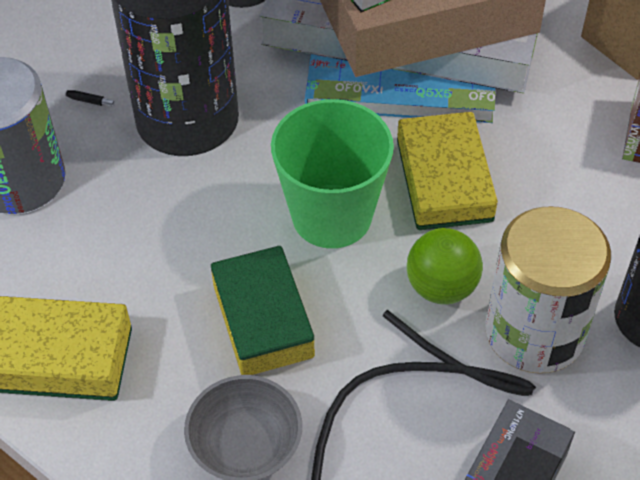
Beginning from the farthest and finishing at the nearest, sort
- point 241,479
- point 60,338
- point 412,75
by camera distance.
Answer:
point 412,75 > point 60,338 > point 241,479

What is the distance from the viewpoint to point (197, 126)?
0.975 m

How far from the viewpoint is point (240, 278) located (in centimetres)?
89.2

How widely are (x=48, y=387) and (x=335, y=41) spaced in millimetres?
383

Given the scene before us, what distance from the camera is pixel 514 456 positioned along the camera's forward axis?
31.40 inches

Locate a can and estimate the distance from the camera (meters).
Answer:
(546, 288), 0.791 meters

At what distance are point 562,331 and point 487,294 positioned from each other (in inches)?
3.97

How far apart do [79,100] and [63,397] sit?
28.7 cm

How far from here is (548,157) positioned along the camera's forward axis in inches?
39.27

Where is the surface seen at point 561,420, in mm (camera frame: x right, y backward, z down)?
(171, -855, 128)

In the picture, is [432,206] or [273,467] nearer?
[273,467]

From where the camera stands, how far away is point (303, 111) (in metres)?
0.917

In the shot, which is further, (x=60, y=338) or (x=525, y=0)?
(x=525, y=0)

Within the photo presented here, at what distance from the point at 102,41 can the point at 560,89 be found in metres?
0.407

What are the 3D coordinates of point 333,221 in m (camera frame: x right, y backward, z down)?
(0.010, -0.905, -0.014)

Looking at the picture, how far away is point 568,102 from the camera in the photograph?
103.3 cm

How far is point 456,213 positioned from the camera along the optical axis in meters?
0.941

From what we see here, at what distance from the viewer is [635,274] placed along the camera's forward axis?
84.0 centimetres
